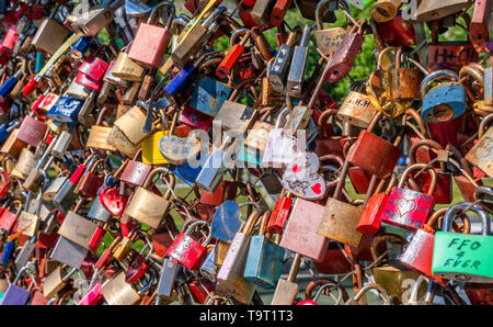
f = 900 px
(1) From the padlock @ (x=341, y=215), how far is the red padlock @ (x=410, y=202) in cm? Don't use digits.
Solution: Seven centimetres
(2) distance from camera to the surface at (x=56, y=112) in cm? Don't use digits.
Solution: One hundred nineteen centimetres
(3) I need to know which is nearer the camera, the lock with worn paint @ (x=264, y=258) or the large brass padlock @ (x=150, y=201).
Solution: The lock with worn paint
(4) Quick check: how far is the lock with worn paint @ (x=264, y=258) from the large brass padlock @ (x=150, y=201) in cm? Don't use digits.
Solution: Eighteen centimetres
(5) For this image, determine the depth of the padlock @ (x=341, y=215). I need it in cm. Don't use digits.
Solution: Eighty centimetres
